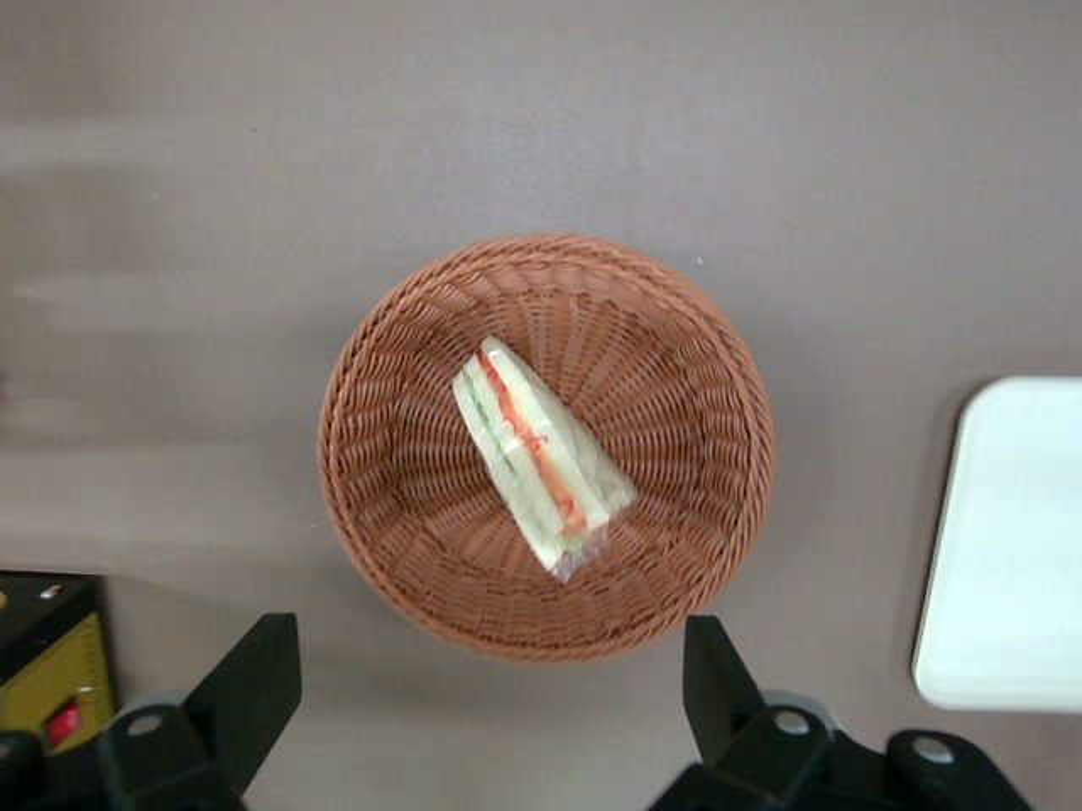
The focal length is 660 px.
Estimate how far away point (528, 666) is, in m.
0.527
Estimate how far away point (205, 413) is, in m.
0.477
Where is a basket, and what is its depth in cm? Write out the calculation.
Location: (629, 345)
Edge pixels: (318, 448), (771, 448)
Span in the image = 771 - 318 = 453 px
Actual span ≈ 29.1 cm
Distance from the camera = focal length · actual span / span in the image = 660 · 29.1 / 453 = 42.4 cm
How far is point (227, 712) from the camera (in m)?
0.115
